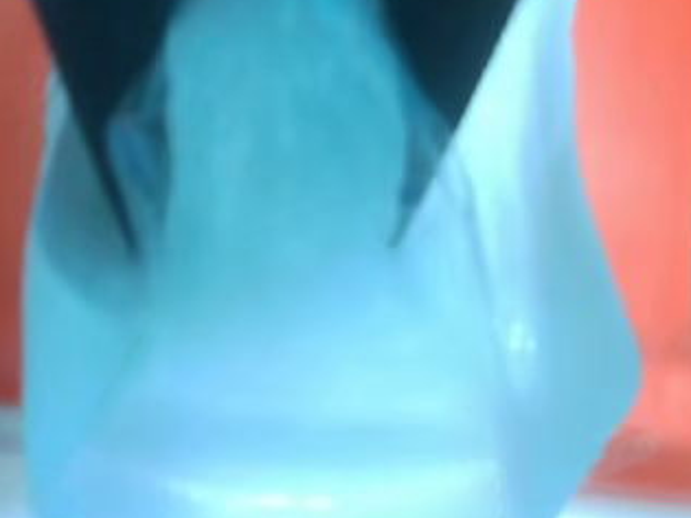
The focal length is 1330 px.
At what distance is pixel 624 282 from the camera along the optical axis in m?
0.344

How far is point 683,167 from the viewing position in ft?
1.166

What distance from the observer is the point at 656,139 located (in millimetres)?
357

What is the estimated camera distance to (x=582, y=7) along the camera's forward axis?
1.196 ft

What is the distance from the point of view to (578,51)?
36.1 cm
